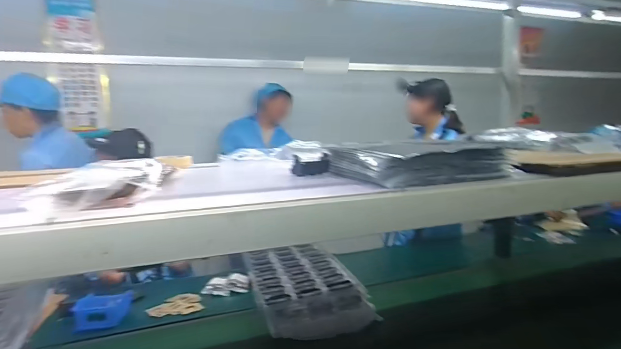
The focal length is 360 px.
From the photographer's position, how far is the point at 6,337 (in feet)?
2.671

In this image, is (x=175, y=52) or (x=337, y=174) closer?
(x=337, y=174)

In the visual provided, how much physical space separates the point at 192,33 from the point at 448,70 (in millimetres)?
1421

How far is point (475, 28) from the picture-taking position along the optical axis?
1.279 metres

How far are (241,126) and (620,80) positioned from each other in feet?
6.145

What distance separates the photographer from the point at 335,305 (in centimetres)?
103.3

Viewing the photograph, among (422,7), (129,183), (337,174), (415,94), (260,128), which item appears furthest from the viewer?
(260,128)

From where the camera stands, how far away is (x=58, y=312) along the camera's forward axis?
107.4 centimetres

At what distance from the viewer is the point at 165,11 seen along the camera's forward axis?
6.493 ft

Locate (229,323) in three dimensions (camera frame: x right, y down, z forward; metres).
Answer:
(-0.237, 0.434, 1.037)

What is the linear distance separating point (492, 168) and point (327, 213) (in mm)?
1607

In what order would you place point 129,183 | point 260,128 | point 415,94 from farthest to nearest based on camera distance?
point 260,128 → point 415,94 → point 129,183

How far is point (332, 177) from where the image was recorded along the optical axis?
2.250 ft

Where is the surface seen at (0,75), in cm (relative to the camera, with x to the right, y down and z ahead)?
(-125.7, -40.0, 144.0)

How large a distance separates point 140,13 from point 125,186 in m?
1.911

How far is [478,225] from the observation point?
1.712 meters

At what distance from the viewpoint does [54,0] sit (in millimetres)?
1878

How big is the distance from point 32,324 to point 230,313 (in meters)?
0.514

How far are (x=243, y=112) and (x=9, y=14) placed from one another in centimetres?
144.1

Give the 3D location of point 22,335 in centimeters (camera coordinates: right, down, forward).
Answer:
(-70.0, 39.2, 86.3)

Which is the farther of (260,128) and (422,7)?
(260,128)

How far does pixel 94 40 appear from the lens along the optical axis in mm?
2064

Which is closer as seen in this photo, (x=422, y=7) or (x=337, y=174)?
(x=337, y=174)
